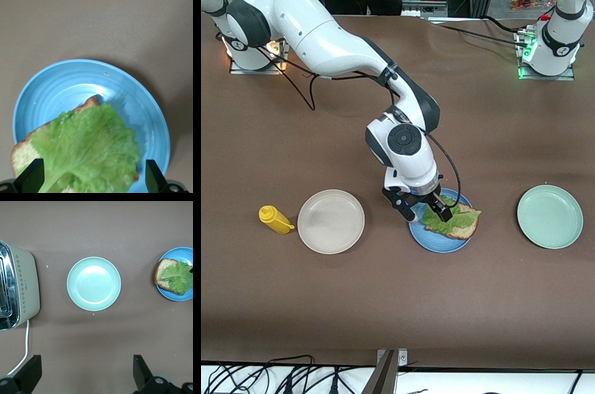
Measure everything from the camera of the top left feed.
Query: Operator check: the plate at [53, 91] left or right of TCP?
Result: Left.
Query: What is the projected distance from the fingertips to the plate at [53, 91] along the approach direction?
Result: About 0.066 m.
Query: To have my jaws aim straight at the plate at [53, 91], which way in my camera view: up or down?
Result: Up.
